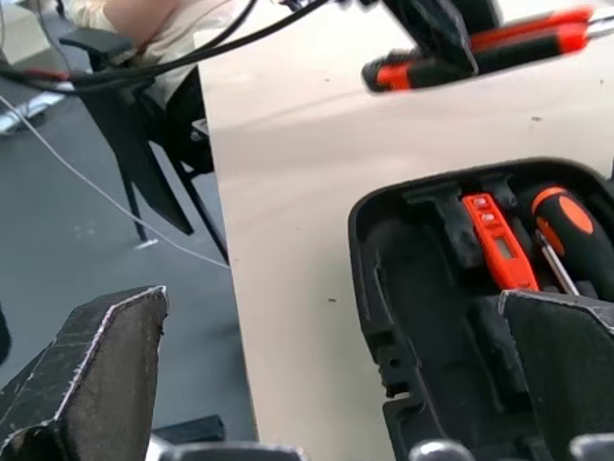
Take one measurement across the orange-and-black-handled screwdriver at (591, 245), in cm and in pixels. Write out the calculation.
Actual span ≈ 2.4 cm
Opposite edges: (566, 264), (606, 235)
Span in the image = √((606 - 566)² + (264 - 235)²) = 49 px
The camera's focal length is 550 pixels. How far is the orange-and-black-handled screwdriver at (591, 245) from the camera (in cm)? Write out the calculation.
Depth = focal length × actual span / span in the image = 550 × 2.4 / 49 = 26.9 cm
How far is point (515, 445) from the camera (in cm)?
21.1
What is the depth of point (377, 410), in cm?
24.3
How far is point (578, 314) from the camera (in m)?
0.078
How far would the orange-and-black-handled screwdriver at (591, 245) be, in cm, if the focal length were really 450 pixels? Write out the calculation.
Depth = focal length × actual span / span in the image = 450 × 2.4 / 49 = 22.0 cm
